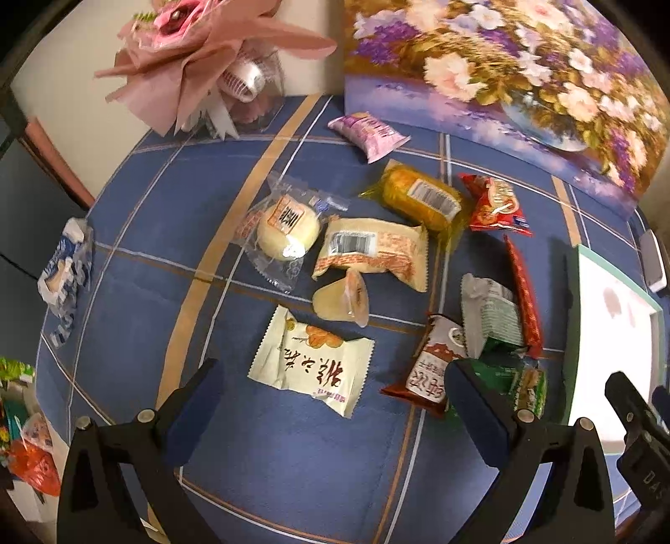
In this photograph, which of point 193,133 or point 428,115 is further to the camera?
point 193,133

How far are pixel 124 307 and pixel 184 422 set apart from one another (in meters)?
0.27

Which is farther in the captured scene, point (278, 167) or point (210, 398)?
point (278, 167)

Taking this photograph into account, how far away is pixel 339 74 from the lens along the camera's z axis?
1.098 ft

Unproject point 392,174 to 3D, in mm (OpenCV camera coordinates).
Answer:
(57, -109, 227)

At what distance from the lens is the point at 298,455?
0.17 metres

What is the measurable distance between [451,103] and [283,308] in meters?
0.35

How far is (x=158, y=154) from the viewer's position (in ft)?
1.18

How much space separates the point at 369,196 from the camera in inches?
10.35

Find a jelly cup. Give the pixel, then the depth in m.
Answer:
(344, 299), 0.179 m

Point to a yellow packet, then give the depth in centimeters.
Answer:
[419, 197], 21.5 centimeters

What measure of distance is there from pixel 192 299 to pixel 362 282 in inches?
6.57

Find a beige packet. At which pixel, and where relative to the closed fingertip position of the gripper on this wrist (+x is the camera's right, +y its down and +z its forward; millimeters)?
(373, 251), offset (30, -62, 62)

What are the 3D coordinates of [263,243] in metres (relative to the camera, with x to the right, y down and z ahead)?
(-0.060, -0.037, 0.209)

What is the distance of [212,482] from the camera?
158 mm

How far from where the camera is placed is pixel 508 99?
8.76 inches

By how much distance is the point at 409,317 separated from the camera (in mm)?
209

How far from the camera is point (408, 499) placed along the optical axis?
14.6cm

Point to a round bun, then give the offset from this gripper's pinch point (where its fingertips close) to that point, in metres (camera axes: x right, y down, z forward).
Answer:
(287, 228), offset (-0.038, -0.083, 0.076)

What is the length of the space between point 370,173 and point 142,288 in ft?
0.99

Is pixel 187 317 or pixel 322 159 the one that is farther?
pixel 322 159

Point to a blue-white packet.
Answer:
(65, 272)
